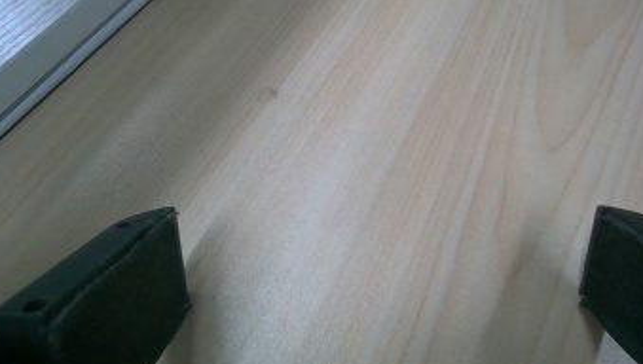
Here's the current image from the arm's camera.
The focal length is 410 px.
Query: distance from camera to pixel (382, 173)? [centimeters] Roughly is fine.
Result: It's roughly 15 centimeters from the lens.
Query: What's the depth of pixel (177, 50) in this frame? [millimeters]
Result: Close to 189 millimeters.
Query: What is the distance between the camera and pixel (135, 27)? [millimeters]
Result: It's roughly 198 millimeters from the lens.
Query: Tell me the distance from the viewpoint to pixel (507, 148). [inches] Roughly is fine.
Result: The camera is 6 inches from pixel (507, 148).
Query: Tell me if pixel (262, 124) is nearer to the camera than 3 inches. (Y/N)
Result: N
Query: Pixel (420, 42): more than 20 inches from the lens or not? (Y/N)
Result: N
